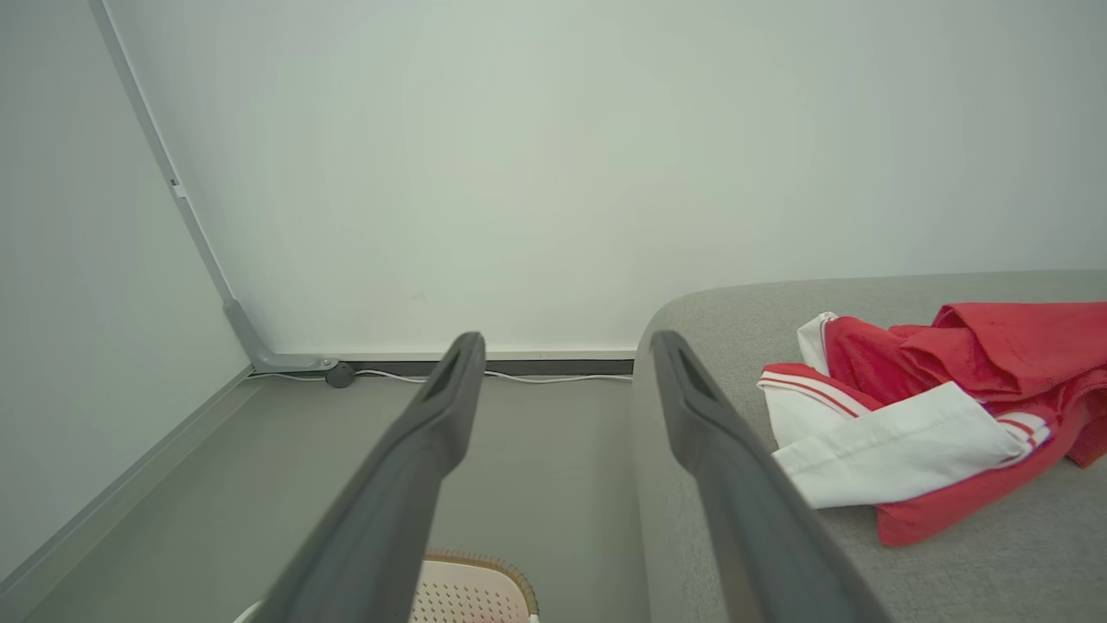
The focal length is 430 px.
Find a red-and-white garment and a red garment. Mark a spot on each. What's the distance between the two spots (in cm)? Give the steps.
Red-and-white garment: at (928, 414), depth ~ 21.0 cm
Red garment: at (1020, 351), depth ~ 20.8 cm
Offset across the image ~ 5.9 cm
Depth offset = 21.0 - 20.8 = 0.2 cm
Distance = sqrt(offset across the image**2 + depth offset**2) = sqrt(5.9**2 + 0.2**2) = 5.9 cm
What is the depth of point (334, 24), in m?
0.649
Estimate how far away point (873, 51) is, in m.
0.586
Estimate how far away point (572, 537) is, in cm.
60.0
